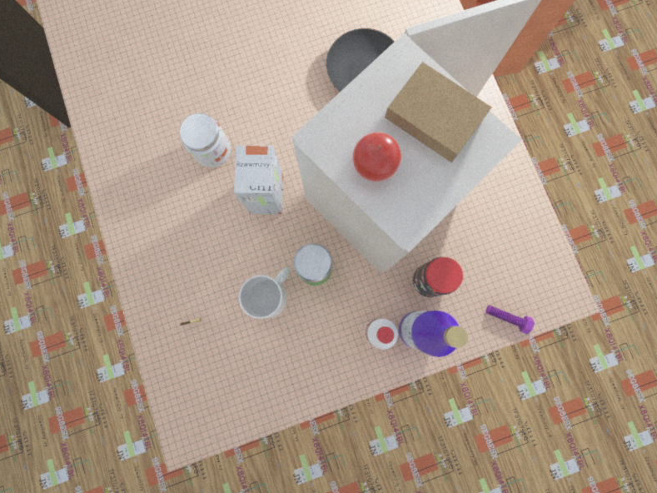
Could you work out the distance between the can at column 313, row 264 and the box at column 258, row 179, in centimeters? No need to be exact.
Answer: About 19 cm
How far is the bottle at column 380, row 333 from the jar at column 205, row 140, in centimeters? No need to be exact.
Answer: About 50 cm
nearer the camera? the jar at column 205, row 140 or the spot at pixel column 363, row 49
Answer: The jar at column 205, row 140
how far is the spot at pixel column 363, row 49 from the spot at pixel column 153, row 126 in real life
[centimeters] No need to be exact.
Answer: About 51 cm
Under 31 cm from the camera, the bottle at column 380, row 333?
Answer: No
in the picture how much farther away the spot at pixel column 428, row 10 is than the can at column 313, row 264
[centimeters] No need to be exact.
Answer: About 20 cm
